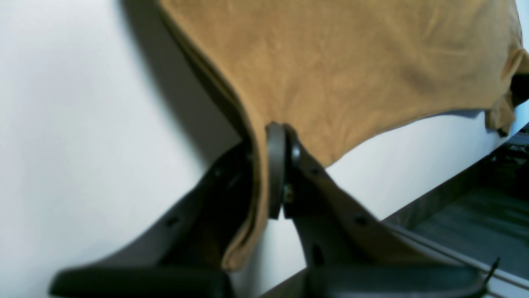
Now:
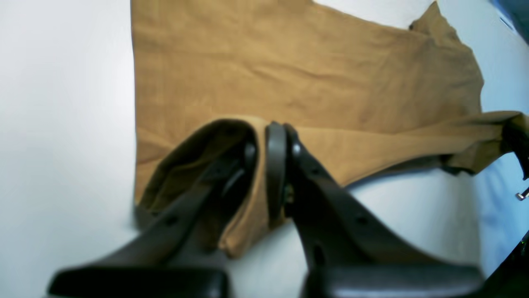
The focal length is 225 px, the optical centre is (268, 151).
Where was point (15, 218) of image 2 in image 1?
out of view
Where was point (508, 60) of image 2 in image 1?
out of view
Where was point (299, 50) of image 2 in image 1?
out of view
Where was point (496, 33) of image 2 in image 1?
out of view
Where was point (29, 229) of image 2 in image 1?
out of view
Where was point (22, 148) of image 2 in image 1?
out of view
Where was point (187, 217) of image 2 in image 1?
on the gripper
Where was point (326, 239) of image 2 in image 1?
on the gripper
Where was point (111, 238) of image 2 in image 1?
out of view
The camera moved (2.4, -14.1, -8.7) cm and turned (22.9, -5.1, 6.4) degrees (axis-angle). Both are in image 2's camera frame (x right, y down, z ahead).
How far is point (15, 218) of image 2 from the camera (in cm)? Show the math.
Match in image 1: out of view, so can't triangulate
Estimated depth ≈ 14.2 cm
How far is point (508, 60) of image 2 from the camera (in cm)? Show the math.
Match in image 1: out of view, so can't triangulate
Estimated depth ≈ 57.9 cm
